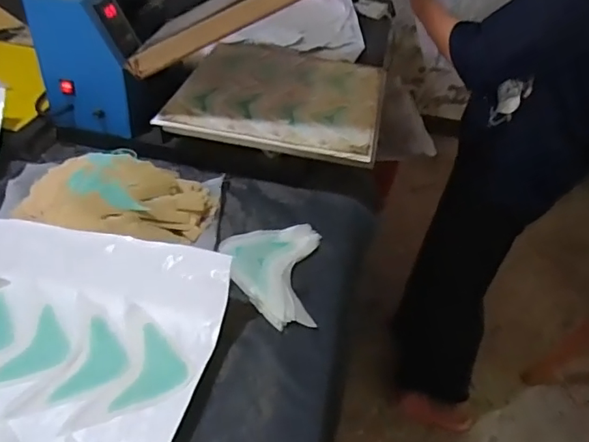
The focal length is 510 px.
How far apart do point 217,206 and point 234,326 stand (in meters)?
0.241

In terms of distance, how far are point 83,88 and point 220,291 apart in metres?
0.506

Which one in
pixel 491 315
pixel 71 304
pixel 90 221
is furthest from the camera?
pixel 491 315

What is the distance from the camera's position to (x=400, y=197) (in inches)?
78.99

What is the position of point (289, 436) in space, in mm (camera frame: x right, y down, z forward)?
(-6, 254, 608)

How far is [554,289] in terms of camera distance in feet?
6.000

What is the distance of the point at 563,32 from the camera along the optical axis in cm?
89.4

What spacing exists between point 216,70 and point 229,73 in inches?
1.00

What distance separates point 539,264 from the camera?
6.099ft

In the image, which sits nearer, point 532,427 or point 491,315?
point 532,427

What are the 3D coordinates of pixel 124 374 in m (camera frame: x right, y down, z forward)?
(-0.211, 0.190, 0.638)

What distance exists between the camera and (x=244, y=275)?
2.547ft

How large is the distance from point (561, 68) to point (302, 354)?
2.266ft

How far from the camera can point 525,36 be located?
0.911 meters

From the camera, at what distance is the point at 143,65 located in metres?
0.831

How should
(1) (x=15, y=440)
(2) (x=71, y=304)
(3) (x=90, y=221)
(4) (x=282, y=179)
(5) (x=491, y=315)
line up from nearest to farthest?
(1) (x=15, y=440), (2) (x=71, y=304), (3) (x=90, y=221), (4) (x=282, y=179), (5) (x=491, y=315)

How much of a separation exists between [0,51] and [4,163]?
0.325m

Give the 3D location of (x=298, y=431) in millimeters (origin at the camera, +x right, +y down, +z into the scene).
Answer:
(4, 251, 612)

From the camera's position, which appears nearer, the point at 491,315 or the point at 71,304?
the point at 71,304

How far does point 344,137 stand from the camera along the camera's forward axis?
2.928 ft

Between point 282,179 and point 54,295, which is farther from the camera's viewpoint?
point 282,179

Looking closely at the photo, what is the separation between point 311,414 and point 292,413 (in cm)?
2.3

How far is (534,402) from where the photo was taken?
1.504m
